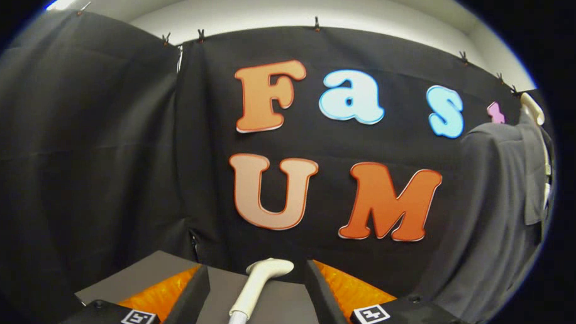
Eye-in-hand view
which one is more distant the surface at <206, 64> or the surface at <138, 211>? The surface at <206, 64>.
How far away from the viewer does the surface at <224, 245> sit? 0.887 meters.
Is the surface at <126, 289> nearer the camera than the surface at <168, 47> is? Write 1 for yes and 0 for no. 1
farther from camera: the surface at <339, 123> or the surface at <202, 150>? The surface at <202, 150>.
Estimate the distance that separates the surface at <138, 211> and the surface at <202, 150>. 0.424 meters.
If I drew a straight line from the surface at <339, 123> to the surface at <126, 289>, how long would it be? 0.854 meters.
